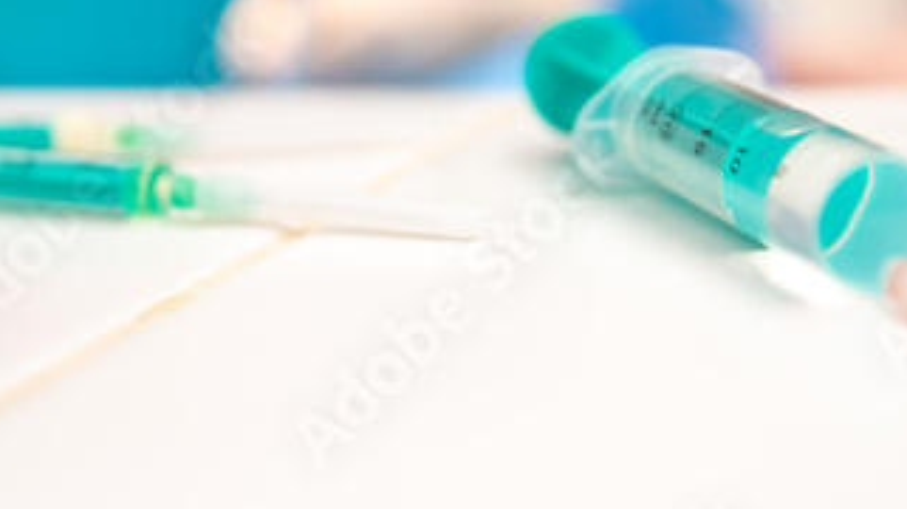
[request] So how far away from us is the syringe at pixel (125, 190) in this picture? Reply in plain English.
[reply] The range from the camera to the syringe at pixel (125, 190) is 28.8cm.
[request] So how far away from us is the syringe barrel at pixel (764, 165) in this picture? Reply in plain English.
[reply] The range from the camera to the syringe barrel at pixel (764, 165) is 26.1cm.
[request] So how far away from us is the spot at (781, 405) in this picture? Reply in plain English.
[reply] The range from the camera to the spot at (781, 405) is 22.3cm.
[request] So how far away from us is the teal syringe cap at pixel (577, 63) in this picture? Reply in plain English.
[reply] The range from the camera to the teal syringe cap at pixel (577, 63) is 31.9cm.
[request] So how far away from us is the spot at (320, 408) in this picture? Reply in plain English.
[reply] The range from the camera to the spot at (320, 408) is 22.7cm.
[request] So how far away from us is the spot at (594, 49) in this picture? Reply in plain English.
[reply] The range from the camera to the spot at (594, 49) is 32.0cm.
[request] Can you measure the syringe barrel at pixel (764, 165) to the teal syringe cap at pixel (577, 63)? Reply in plain English.
[reply] Between the syringe barrel at pixel (764, 165) and the teal syringe cap at pixel (577, 63), the distance is 6.5cm.
